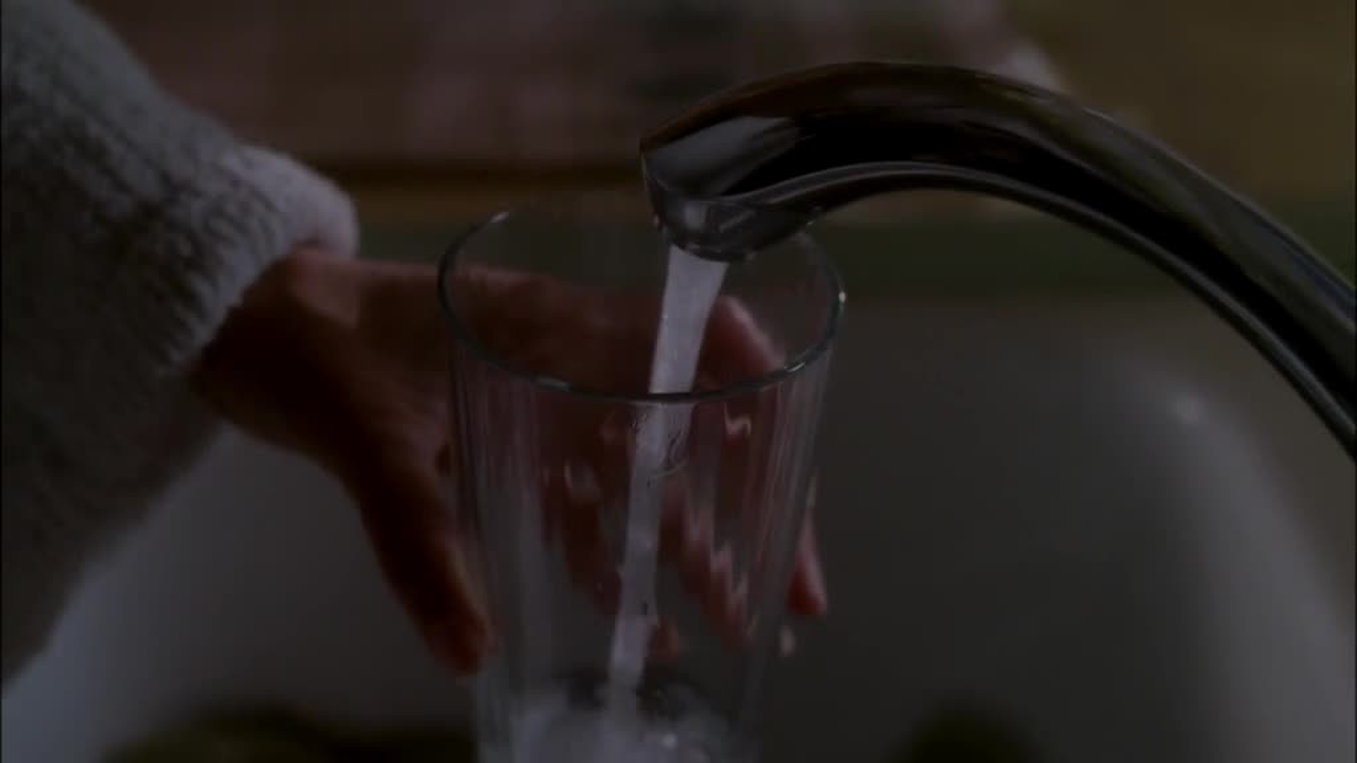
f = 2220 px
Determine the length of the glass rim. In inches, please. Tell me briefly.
Best guess, 3.2 inches.
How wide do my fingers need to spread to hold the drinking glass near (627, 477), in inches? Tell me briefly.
Maybe 3.2 inches.
